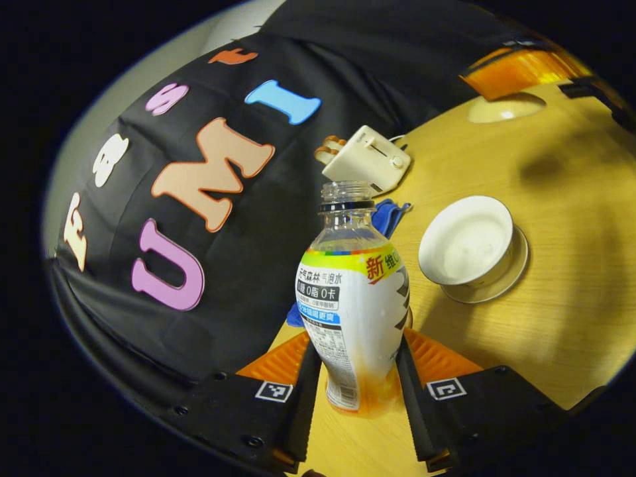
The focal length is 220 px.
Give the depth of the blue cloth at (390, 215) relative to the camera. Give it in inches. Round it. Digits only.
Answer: 15
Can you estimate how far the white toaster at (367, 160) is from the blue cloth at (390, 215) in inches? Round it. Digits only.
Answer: 7
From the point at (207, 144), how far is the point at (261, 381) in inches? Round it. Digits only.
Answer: 31
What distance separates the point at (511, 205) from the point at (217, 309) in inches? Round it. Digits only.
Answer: 30
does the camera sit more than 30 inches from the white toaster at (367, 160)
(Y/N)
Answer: N.
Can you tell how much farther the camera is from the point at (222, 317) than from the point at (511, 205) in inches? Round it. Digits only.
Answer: 18
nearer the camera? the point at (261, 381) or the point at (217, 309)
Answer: point at (261, 381)
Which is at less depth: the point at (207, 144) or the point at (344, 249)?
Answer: point at (344, 249)
